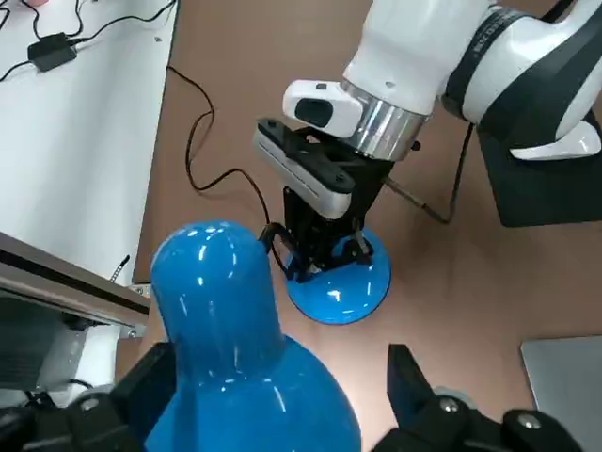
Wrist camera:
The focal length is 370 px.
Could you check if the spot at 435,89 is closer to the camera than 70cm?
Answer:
yes
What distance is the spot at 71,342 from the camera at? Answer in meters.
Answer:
0.491m
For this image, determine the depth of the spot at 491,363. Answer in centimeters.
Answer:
41.2cm
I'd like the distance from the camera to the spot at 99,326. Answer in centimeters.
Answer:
51.5cm
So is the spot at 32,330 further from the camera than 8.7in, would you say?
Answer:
yes
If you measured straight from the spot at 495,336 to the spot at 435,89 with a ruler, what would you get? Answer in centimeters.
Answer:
29.2cm
